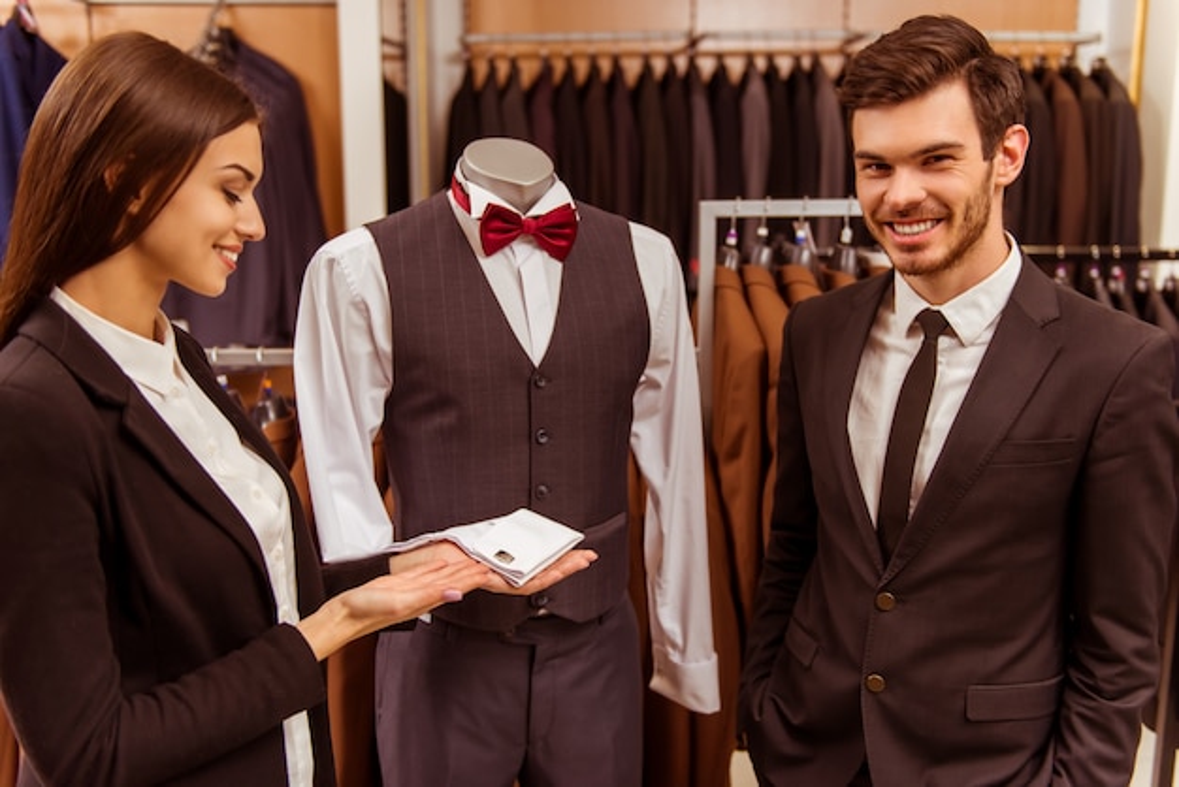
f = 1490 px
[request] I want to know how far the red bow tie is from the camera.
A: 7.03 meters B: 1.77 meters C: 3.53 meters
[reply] B
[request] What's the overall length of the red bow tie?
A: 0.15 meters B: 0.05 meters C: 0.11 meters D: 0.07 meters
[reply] A
